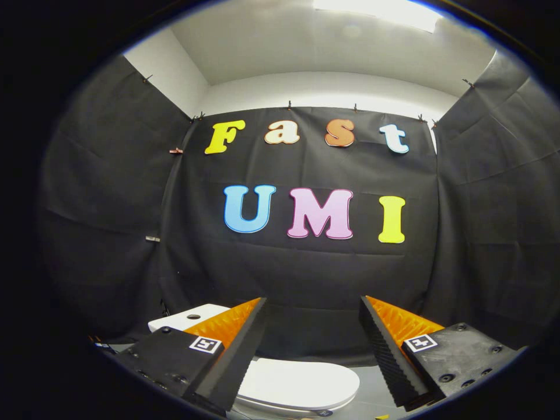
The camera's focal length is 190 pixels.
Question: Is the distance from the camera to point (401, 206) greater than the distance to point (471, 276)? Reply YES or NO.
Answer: YES.

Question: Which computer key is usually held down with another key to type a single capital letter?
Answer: The Shift key

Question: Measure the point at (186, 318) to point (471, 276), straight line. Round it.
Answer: In the real scene, the point at (186, 318) and point (471, 276) are separated by 1.27 m, point to point.

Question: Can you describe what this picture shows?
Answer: A fisheye view past two gripper jaws shows a white toilet in front of black cloth hung with colourful letters spelling "Fast UMI".

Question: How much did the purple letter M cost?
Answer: The photo can't tell that

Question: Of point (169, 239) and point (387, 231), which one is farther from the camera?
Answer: Of point (387, 231) and point (169, 239), the more distant from the viewpoint is point (169, 239).

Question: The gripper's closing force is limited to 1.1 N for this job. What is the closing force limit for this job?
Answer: 1.1 N

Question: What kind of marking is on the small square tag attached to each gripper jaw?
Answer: A black-and-white square marker pattern

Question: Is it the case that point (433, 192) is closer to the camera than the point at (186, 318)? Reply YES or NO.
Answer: NO.

